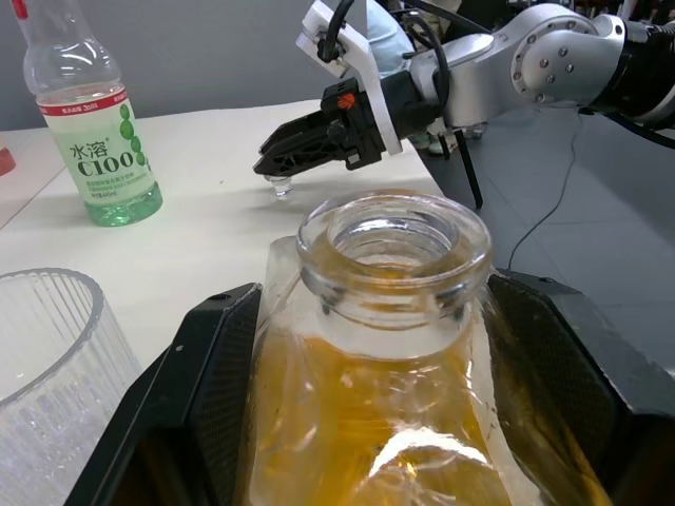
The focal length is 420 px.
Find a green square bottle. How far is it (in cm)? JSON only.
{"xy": [71, 73], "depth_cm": 29.5}
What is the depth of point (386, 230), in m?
0.094
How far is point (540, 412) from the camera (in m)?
0.070
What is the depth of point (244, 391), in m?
0.076
